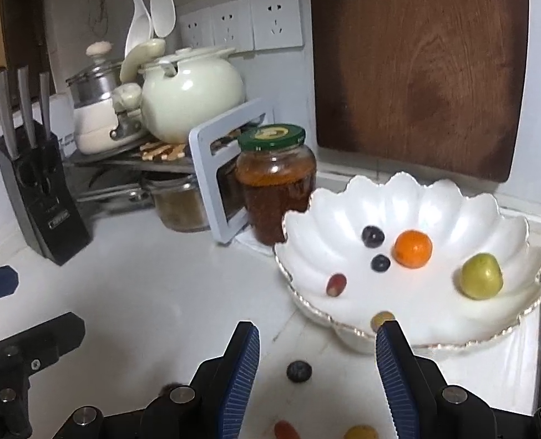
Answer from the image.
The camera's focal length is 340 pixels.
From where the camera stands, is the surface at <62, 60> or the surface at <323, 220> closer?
surface at <323, 220>
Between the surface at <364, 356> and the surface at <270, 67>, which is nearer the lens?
surface at <364, 356>
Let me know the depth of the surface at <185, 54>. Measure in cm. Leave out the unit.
40.3
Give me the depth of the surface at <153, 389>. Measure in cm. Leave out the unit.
28.4
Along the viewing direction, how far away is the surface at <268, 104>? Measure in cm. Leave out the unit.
50.3
